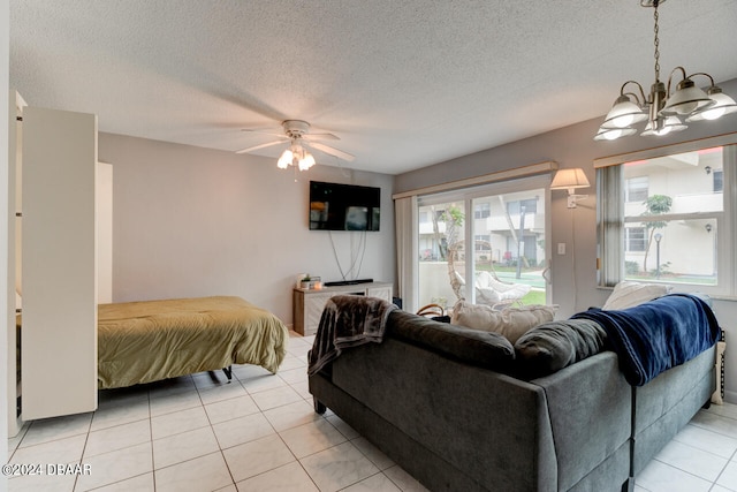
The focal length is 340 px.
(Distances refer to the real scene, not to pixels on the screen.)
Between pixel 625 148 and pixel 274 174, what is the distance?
397cm

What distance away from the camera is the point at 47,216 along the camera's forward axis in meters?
2.17

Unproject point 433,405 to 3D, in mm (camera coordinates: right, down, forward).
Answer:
(295, 720, 1552)

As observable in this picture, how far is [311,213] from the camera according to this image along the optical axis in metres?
4.96

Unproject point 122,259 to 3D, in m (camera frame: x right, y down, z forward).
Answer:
(-2.74, 0.15, 3.82)

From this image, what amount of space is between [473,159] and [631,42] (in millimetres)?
2440

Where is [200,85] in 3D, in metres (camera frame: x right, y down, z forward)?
(-1.27, -1.22, 2.61)

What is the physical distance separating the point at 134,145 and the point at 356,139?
2509mm

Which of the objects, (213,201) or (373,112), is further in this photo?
(213,201)

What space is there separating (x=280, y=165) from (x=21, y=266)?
1962 millimetres

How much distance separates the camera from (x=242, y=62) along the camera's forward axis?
7.50 ft

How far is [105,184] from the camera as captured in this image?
3627 millimetres

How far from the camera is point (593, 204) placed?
3.30m

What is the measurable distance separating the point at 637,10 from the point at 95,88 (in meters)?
3.64

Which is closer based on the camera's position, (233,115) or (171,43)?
(171,43)

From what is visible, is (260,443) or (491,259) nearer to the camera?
(260,443)

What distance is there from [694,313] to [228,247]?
4.51 metres

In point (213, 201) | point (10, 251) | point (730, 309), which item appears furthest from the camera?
point (213, 201)

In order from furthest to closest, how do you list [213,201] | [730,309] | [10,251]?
[213,201]
[730,309]
[10,251]

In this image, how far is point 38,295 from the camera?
84.9 inches

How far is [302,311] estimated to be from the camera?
460cm

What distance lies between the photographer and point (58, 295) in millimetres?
2199

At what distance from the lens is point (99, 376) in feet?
8.00
